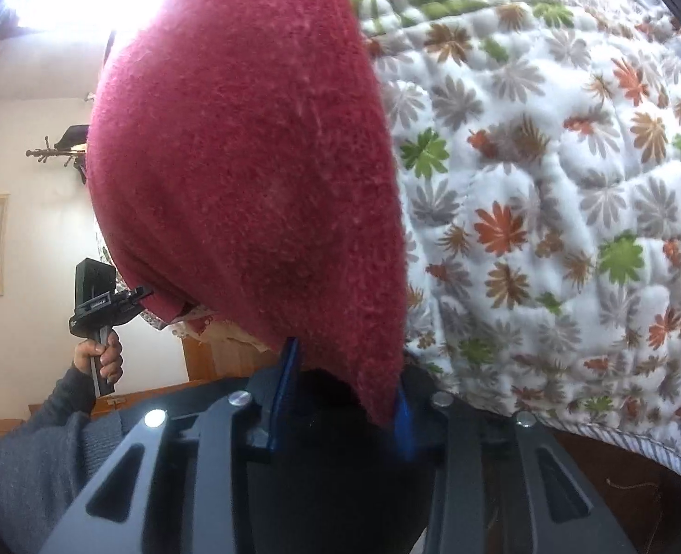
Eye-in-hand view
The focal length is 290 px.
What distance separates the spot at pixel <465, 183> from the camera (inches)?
3 in
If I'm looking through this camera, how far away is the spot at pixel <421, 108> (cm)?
7 cm
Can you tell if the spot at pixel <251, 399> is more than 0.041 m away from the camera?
yes
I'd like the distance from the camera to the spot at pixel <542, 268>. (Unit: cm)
7 cm
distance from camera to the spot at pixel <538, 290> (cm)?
7 cm
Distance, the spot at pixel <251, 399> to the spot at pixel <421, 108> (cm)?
10 cm
